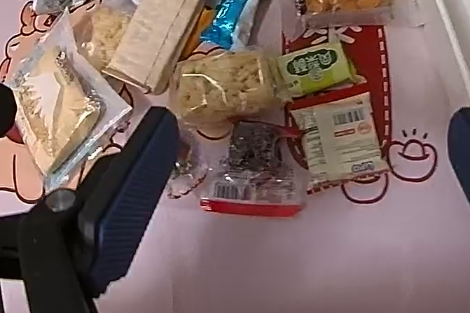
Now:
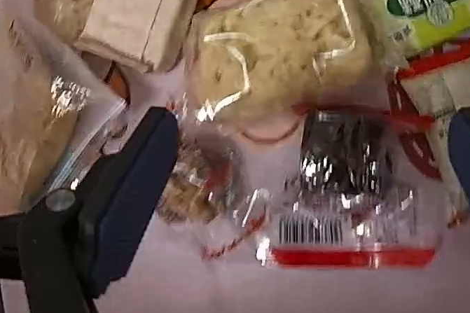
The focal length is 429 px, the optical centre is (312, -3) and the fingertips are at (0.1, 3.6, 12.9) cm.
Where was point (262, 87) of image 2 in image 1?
[211, 105]
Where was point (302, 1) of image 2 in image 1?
[239, 60]
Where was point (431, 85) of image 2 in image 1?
[306, 114]
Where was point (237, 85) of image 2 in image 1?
[199, 101]
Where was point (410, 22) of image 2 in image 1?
[298, 78]
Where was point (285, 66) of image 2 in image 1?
[224, 94]
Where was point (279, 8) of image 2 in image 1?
[225, 63]
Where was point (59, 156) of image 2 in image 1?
[82, 141]
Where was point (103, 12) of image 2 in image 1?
[122, 54]
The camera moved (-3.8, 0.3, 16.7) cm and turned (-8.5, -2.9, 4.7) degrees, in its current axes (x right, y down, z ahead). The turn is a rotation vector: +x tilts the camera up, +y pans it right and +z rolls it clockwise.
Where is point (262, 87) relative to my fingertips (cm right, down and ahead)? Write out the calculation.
Same point in image 1: (211, 105)
Lens distortion: too large to triangulate
Depth by eye ≈ 19.1 cm
Right of the camera = (x − centre x) × depth / focal length = (262 − 312) × 19.1 / 429 = -2.2 cm
Down from the camera = (y − centre y) × depth / focal length = (87 − (-3)) × 19.1 / 429 = 4.0 cm
From the fingertips = (right, down, depth) − fingertips = (-2.2, 4.0, 19.1) − (0.1, 3.6, 12.9) = (-2.3, 0.4, 6.2) cm
Between the fingers? no
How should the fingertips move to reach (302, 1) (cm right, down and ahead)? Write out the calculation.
Same point in image 1: (239, 60)
Lens distortion: too large to triangulate
Depth by eye ≈ 20.9 cm
Right of the camera = (x − centre x) × depth / focal length = (302 − 312) × 20.9 / 429 = -0.5 cm
Down from the camera = (y − centre y) × depth / focal length = (1 − (-3)) × 20.9 / 429 = 0.2 cm
From the fingertips = (right, down, depth) − fingertips = (-0.5, 0.2, 20.9) − (0.1, 3.6, 12.9) = (-0.6, -3.4, 8.0) cm
Between the fingers? no
